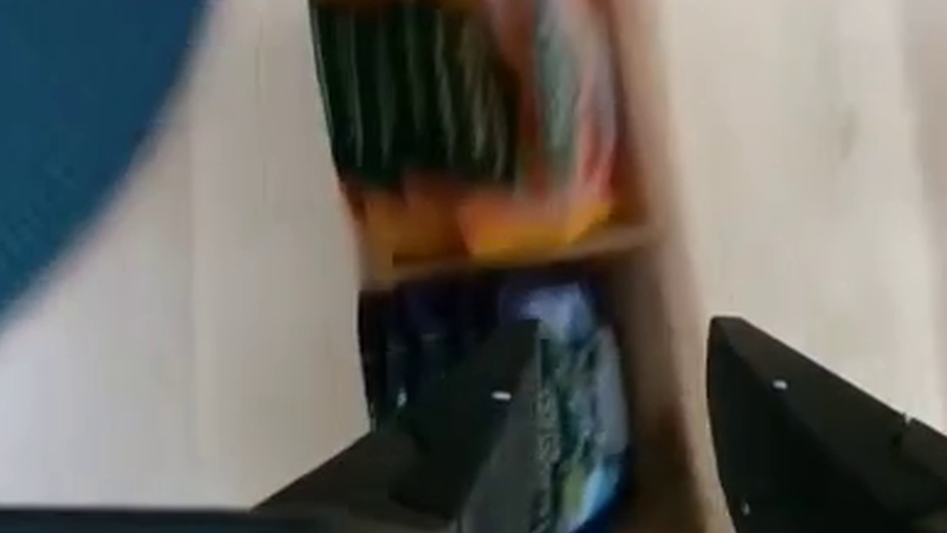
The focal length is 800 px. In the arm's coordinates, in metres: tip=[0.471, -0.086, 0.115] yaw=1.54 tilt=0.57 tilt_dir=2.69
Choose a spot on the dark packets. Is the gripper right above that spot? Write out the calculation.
Dark packets: at (563, 384)
Going straight down, the gripper lands at: (486, 355)
Error right in the picture ≈ 0.010 m
Error up in the picture ≈ -0.007 m
Picture right, in the arm's axes = (cos(yaw), sin(yaw)) = (cos(1.54), sin(1.54)) = (0.031, 1.000)
Picture up, in the arm's axes = (-sin(yaw), cos(yaw)) = (-1.000, 0.031)
Move = error right × picture right + error up × picture up = 0.010 × (0.031, 1.000) + (-0.007) × (-1.000, 0.031) = (0.007, 0.010) m
Goal = tip + move = (0.471, -0.086) + (0.007, 0.010) = (0.478, -0.076) m
Length of the move = √(0.007² + 0.010²) = 0.012 m
Lined up (within 0.02 m)? 0.012 < 0.02, so yes
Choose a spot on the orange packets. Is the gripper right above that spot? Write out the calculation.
Orange packets: at (464, 77)
Going straight down, the gripper lands at: (486, 355)
Error right in the picture ≈ -0.017 m
Error up in the picture ≈ 0.056 m
Picture right, in the arm's axes = (cos(yaw), sin(yaw)) = (cos(1.54), sin(1.54)) = (0.031, 1.000)
Picture up, in the arm's axes = (-sin(yaw), cos(yaw)) = (-1.000, 0.031)
Move = error right × picture right + error up × picture up = -0.017 × (0.031, 1.000) + 0.056 × (-1.000, 0.031) = (-0.057, -0.015) m
Goal = tip + move = (0.471, -0.086) + (-0.057, -0.015) = (0.414, -0.101) m
Length of the move = √((-0.057)² + (-0.015)²) = 0.059 m
Lined up (within 0.02 m)? 0.059 ≥ 0.02, so no
